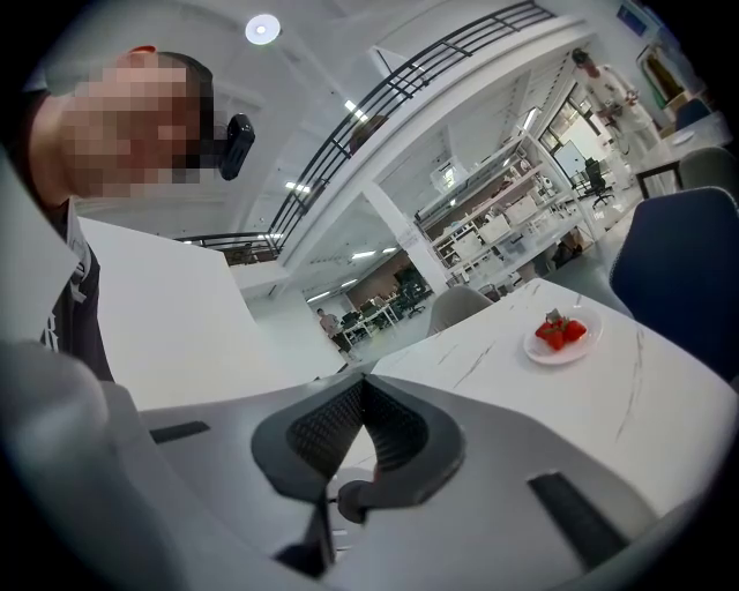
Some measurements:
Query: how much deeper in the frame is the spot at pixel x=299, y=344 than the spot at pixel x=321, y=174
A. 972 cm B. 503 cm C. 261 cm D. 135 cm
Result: D
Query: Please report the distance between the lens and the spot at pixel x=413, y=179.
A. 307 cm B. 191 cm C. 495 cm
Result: A
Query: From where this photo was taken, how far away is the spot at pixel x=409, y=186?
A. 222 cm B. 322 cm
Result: B
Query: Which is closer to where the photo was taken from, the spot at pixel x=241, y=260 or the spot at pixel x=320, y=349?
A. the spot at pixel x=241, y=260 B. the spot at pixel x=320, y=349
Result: A
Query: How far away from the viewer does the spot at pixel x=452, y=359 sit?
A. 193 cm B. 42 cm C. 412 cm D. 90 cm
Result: B
